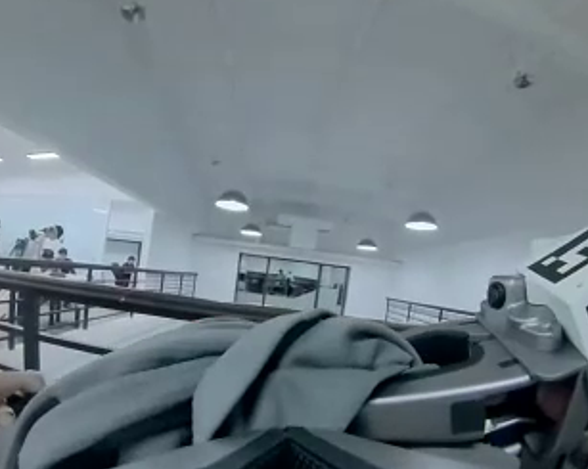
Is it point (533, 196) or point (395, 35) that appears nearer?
point (395, 35)

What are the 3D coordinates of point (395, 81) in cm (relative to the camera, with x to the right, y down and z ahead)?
(108.8, -167.0, 294.2)

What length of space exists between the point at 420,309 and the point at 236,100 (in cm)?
505.8

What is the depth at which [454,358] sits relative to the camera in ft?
0.57

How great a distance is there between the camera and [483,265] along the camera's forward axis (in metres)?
4.52

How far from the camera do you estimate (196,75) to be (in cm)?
314.8

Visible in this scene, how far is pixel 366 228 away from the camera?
644.1cm

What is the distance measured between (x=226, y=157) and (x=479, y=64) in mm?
3756

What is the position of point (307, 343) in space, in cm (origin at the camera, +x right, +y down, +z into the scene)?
(0.7, 5.7, 14.3)

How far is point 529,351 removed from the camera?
0.420 feet

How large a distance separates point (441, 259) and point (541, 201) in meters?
2.41

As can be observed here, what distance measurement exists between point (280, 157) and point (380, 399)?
475.0 cm

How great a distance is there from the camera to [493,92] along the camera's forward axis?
2.69m

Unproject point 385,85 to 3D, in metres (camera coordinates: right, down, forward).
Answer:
(1.004, -1.656, 3.020)

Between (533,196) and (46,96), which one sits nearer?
(46,96)

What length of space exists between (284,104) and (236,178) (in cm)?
219.8

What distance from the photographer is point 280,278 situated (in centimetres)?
675.5

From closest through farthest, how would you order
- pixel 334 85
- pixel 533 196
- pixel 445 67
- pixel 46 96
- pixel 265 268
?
pixel 46 96, pixel 445 67, pixel 334 85, pixel 533 196, pixel 265 268

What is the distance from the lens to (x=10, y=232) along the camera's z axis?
3970mm

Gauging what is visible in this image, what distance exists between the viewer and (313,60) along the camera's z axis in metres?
2.88

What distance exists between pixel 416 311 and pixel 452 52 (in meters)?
4.78

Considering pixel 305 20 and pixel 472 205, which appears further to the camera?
pixel 472 205

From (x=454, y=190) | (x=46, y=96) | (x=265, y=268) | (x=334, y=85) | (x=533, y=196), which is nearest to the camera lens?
(x=46, y=96)
